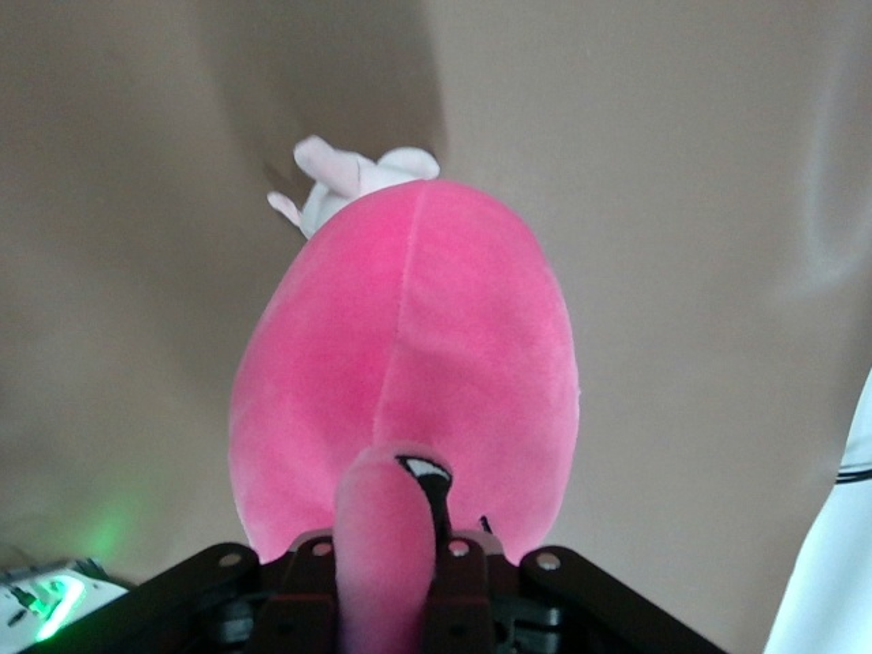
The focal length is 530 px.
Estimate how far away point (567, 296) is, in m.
0.514
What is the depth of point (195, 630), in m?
0.101
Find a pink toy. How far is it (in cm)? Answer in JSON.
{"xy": [413, 337], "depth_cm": 17.2}
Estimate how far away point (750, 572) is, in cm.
77.2
